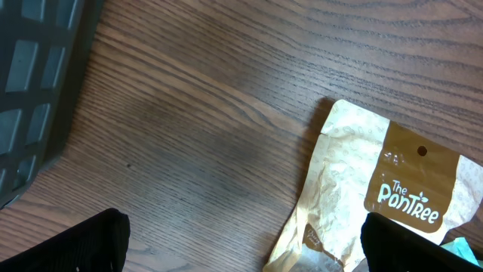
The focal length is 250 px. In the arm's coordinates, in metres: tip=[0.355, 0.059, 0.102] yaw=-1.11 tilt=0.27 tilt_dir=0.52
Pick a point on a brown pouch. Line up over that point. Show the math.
Brown pouch: pixel (385, 172)
Going straight down, the gripper lands at: (243, 152)
Gap right in the picture ≈ 0.102 m
Gap up in the picture ≈ -0.005 m
Picture right, in the arm's axes = (cos(yaw), sin(yaw)) = (cos(-1.11), sin(-1.11)) = (0.445, -0.896)
Picture up, in the arm's axes = (-sin(yaw), cos(yaw)) = (0.896, 0.445)
Move = gap right × picture right + gap up × picture up = 0.102 × (0.445, -0.896) + (-0.005) × (0.896, 0.445) = (0.041, -0.094) m
Goal = tip + move = (0.355, 0.059) + (0.041, -0.094) = (0.396, -0.035) m
Length of the move = √(0.041² + (-0.094)²) = 0.103 m
Lined up before the move (within 0.02 m)? 0.103 ≥ 0.02, so no
